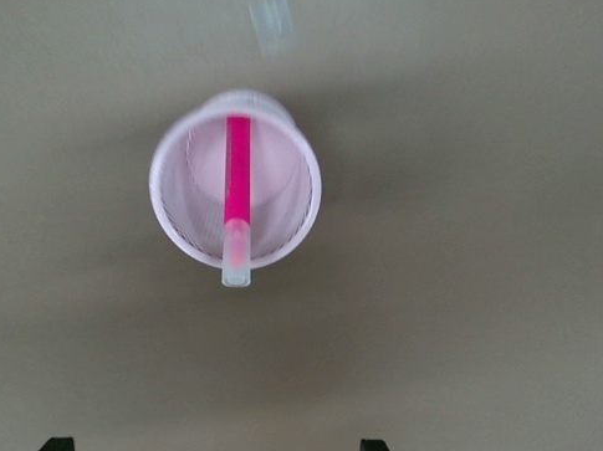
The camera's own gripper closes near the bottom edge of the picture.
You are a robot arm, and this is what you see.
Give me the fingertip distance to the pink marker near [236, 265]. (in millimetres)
roughly 115 mm
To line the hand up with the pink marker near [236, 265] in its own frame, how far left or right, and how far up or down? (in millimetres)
right 3 mm and up 55 mm
